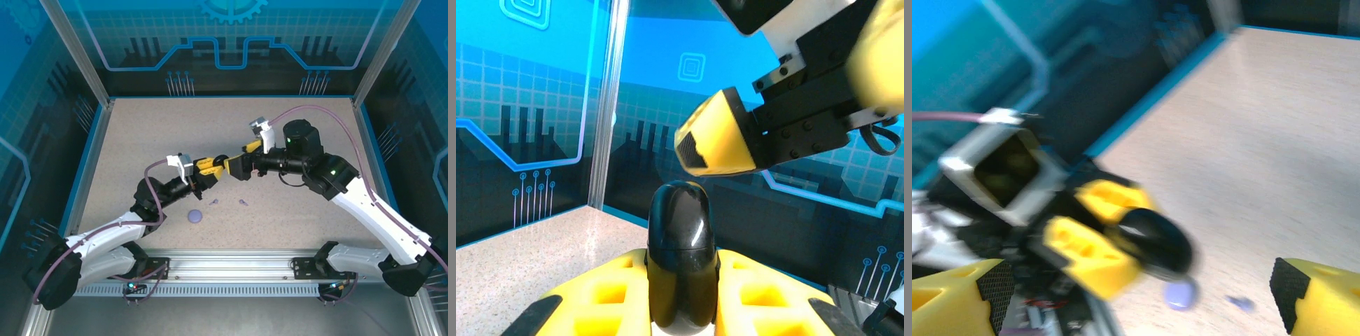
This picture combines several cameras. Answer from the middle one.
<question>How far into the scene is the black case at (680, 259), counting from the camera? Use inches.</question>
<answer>Around 2.9 inches</answer>
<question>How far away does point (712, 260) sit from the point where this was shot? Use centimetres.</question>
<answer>Around 7.7 centimetres</answer>
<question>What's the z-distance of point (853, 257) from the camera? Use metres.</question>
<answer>Around 0.642 metres</answer>
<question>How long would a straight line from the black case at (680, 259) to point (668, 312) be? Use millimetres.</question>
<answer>Around 15 millimetres</answer>
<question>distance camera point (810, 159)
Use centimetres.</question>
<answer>Around 65.8 centimetres</answer>
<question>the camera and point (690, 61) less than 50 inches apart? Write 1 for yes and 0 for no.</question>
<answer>1</answer>
